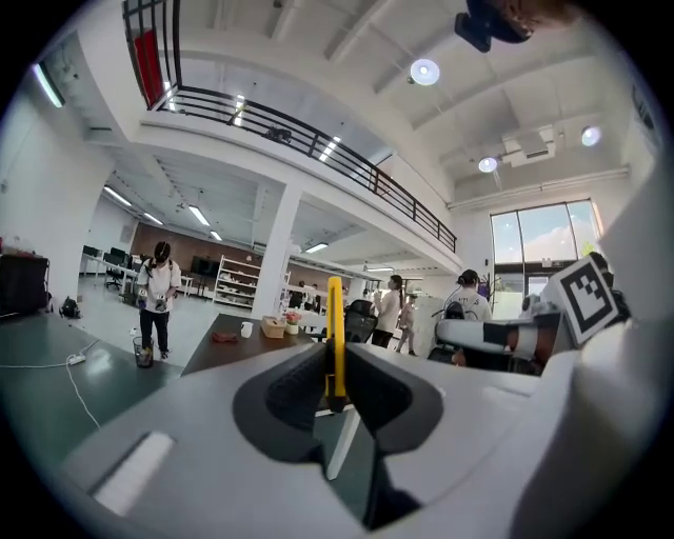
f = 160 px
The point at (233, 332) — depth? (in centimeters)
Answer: 95.0 cm.
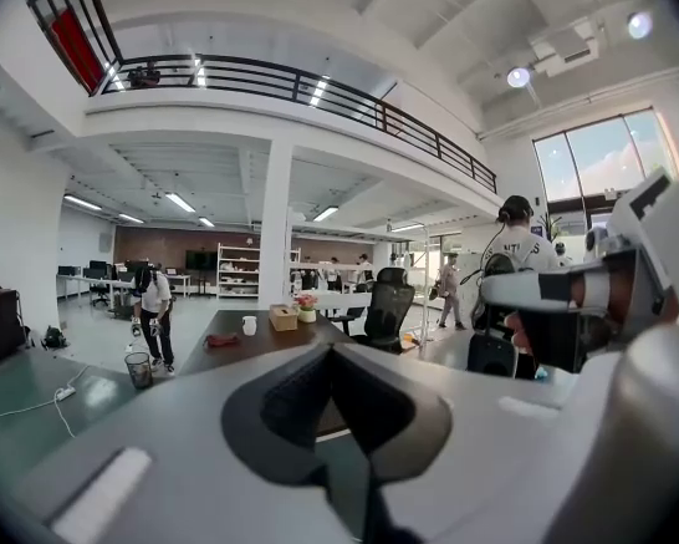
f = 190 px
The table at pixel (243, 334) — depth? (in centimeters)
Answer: 92.7 cm.
